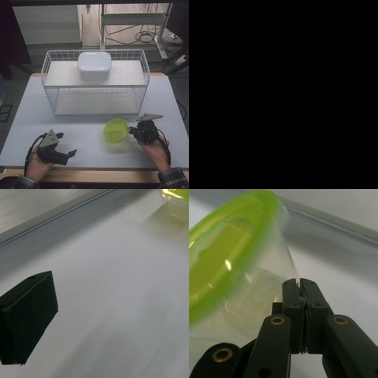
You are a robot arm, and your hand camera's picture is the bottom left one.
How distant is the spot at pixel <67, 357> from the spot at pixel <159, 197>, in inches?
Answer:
About 10.5 inches, straight-line.
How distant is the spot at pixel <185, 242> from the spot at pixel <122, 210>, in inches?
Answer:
About 4.0 inches, straight-line.
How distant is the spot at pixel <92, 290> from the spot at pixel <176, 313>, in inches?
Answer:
About 3.1 inches, straight-line.
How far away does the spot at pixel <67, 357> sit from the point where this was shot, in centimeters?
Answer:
Roughly 12.9 centimeters.
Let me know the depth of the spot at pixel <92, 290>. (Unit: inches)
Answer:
6.4 inches from the camera.
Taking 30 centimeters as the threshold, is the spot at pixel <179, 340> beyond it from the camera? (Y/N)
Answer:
N
